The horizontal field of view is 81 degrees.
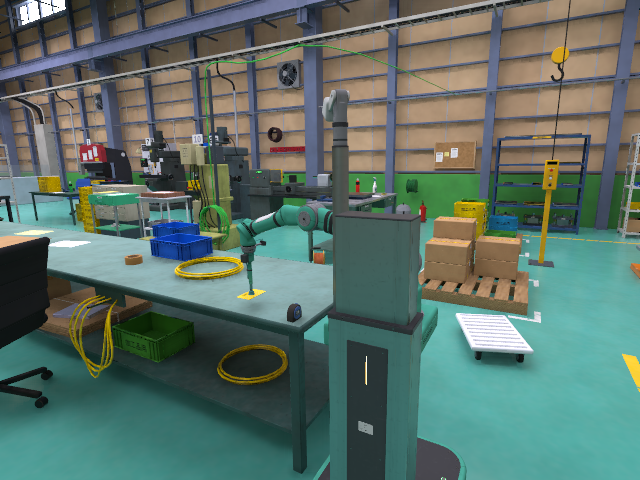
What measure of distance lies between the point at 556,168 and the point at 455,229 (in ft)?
5.74

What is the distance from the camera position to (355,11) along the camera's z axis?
9.19m

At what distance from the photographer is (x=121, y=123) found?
46.161 ft

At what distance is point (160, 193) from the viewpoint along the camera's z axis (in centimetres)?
536.2

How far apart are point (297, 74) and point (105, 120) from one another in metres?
8.29

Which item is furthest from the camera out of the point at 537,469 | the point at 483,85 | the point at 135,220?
the point at 483,85

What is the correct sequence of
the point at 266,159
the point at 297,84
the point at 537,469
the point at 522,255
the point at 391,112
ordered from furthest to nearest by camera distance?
1. the point at 266,159
2. the point at 297,84
3. the point at 391,112
4. the point at 522,255
5. the point at 537,469

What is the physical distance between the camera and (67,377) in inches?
98.99

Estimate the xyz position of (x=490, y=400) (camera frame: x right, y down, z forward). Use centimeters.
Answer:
(101.2, 95.3, 221.5)

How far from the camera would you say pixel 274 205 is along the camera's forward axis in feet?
27.27

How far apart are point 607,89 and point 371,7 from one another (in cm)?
538.4

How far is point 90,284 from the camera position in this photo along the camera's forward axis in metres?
2.30

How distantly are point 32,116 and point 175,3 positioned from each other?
403.83 inches

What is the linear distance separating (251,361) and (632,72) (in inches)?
341.99

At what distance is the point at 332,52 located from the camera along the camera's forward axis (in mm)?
9667

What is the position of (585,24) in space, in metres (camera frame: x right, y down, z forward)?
(5.082, -4.125, 7.140)

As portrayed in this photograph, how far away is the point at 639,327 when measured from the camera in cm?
313.6

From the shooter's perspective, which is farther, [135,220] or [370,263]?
[135,220]

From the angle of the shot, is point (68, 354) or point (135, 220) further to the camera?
point (135, 220)

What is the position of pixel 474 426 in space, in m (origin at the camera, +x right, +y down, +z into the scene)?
(0.829, 1.000, 2.001)

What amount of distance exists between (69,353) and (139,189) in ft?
15.89

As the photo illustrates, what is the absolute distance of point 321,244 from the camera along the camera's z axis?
18.071 feet
